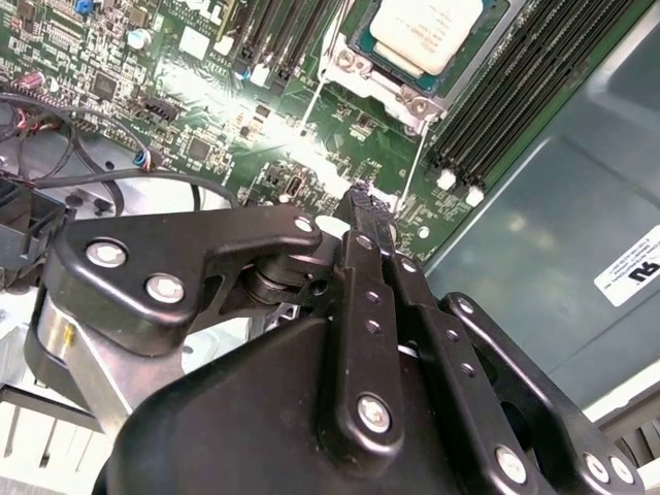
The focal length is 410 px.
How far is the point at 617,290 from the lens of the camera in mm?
148

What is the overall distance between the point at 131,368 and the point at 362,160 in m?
0.194

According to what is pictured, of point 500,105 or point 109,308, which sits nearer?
point 109,308

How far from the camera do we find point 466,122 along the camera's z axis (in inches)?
8.82

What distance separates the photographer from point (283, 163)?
0.244m

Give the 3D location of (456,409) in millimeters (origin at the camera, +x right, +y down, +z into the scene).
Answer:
(23, 30, 73)

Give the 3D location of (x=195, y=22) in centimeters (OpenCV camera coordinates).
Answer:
(-6.7, -11.2, 20.4)

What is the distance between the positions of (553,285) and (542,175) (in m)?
0.068

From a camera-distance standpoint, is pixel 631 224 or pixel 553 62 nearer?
pixel 631 224

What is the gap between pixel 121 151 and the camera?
0.831 ft

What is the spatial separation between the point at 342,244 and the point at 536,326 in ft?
0.345

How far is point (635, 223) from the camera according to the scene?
0.153 metres

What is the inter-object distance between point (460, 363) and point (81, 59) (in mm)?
239

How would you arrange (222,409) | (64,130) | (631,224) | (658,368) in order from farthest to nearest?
(64,130)
(631,224)
(658,368)
(222,409)

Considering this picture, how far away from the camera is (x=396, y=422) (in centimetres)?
6.3

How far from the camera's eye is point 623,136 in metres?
0.177

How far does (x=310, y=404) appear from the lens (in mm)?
67

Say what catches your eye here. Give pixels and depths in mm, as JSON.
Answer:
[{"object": "cpu", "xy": [428, 31], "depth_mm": 196}, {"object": "socket", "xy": [411, 98], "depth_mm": 218}]
